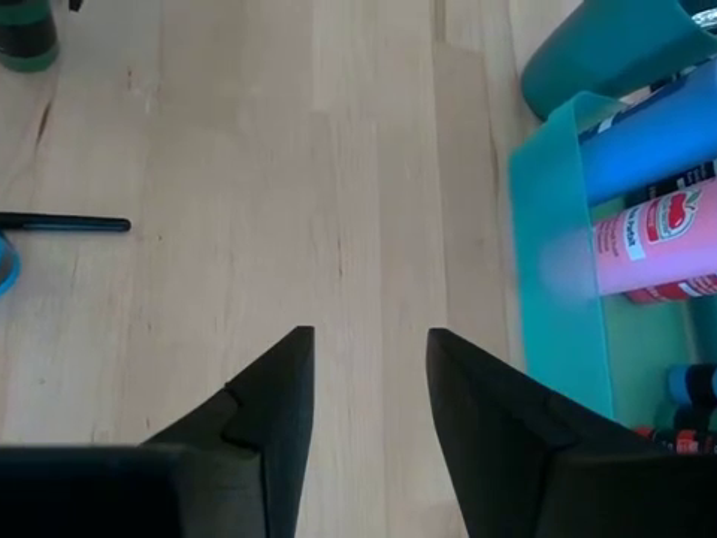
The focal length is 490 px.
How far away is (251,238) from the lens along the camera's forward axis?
270 millimetres

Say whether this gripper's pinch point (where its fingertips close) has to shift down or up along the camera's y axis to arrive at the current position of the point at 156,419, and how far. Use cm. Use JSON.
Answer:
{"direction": "down", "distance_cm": 5.5}

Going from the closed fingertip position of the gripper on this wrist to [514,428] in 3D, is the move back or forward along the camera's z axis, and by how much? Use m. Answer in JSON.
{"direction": "back", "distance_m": 0.041}

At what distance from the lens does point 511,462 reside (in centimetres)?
7.0

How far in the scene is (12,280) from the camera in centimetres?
21.4

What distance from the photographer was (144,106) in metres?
0.261

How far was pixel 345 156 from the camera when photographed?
0.309m

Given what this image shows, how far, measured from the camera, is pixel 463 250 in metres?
0.331

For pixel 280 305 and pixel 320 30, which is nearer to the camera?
pixel 280 305

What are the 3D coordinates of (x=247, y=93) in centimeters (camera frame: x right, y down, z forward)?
(-6.8, -10.6, 28.9)

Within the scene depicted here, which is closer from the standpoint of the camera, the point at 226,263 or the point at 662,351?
the point at 226,263

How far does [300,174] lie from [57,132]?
0.132 m

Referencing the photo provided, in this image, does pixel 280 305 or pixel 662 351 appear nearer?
pixel 280 305

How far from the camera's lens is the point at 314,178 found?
0.296 meters

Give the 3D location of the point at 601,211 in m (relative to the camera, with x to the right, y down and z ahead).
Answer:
(0.170, -0.041, 0.350)

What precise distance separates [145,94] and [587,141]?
0.268m

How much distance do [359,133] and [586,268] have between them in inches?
6.32

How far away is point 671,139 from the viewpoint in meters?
0.270

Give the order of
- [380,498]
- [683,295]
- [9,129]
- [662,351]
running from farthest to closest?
[662,351], [683,295], [380,498], [9,129]

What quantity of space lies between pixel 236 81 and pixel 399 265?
5.90 inches

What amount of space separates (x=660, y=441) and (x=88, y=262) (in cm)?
37.3

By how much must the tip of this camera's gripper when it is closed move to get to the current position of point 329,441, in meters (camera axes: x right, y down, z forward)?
(-0.020, 0.076, 0.153)

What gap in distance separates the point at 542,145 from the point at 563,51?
7.5 centimetres

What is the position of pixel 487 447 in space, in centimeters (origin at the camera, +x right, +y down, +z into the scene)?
(2.0, 2.8, 7.7)

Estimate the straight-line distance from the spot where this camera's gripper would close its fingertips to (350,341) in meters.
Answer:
0.174

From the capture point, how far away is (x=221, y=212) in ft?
0.873

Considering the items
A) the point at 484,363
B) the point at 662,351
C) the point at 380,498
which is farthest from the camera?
the point at 662,351
